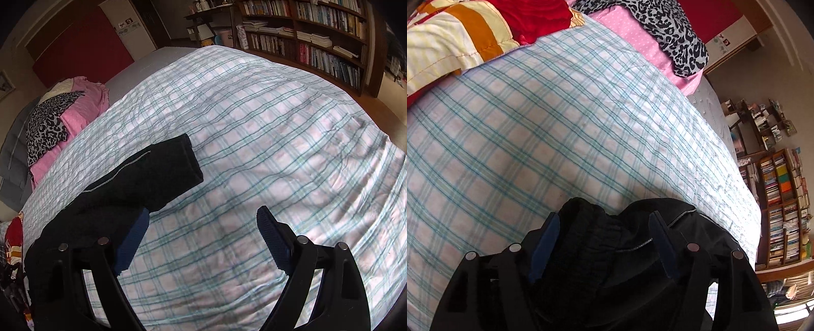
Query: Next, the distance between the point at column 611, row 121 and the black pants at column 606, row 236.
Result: ~16.3 cm
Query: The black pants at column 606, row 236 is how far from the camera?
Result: ~14.8 cm
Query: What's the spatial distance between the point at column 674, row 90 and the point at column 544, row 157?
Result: ~37.7 cm
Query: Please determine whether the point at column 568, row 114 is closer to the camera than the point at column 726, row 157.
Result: Yes
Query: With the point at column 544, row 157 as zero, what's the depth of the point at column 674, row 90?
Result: ~22.3 cm
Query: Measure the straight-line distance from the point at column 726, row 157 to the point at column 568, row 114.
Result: ~51.2 cm
